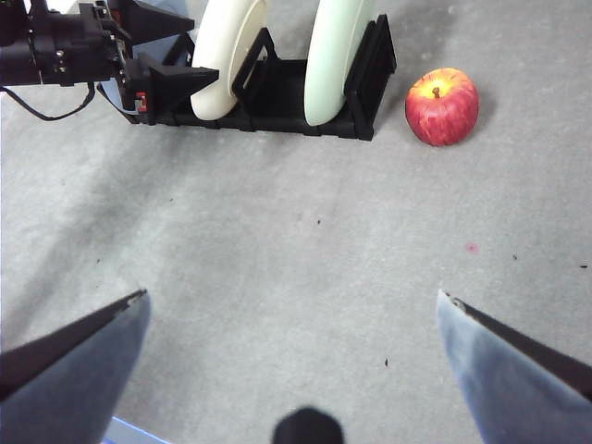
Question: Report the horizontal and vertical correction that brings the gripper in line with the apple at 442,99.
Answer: 136 mm to the right and 35 mm up.

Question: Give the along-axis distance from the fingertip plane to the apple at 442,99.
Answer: 306 mm forward.

